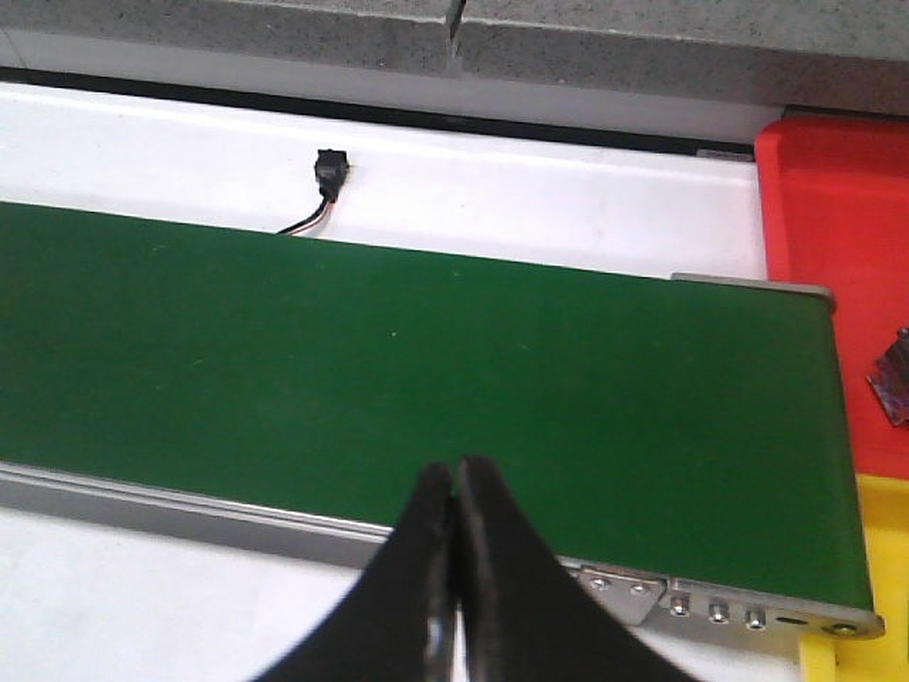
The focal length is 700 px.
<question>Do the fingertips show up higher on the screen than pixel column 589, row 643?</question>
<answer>Yep.</answer>
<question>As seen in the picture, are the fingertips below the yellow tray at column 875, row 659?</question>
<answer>Nope.</answer>
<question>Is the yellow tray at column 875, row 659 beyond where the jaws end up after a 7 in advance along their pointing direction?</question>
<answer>Nope.</answer>
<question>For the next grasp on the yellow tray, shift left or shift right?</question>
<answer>Right.</answer>
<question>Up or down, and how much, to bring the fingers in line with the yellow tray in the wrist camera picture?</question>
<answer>7.1 in down.</answer>
